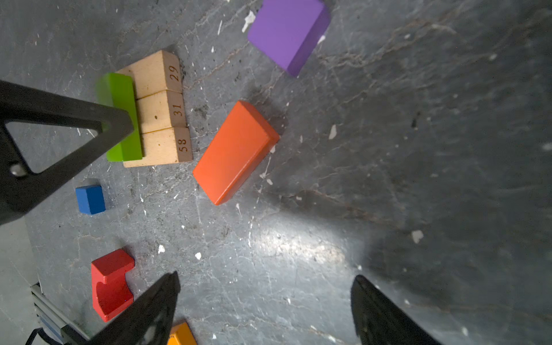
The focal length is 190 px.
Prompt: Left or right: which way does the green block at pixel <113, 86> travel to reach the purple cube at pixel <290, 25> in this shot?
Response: right

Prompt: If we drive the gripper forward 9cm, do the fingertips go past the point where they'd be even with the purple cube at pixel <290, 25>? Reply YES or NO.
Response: YES

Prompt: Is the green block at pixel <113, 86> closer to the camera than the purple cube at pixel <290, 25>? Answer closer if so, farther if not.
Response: farther

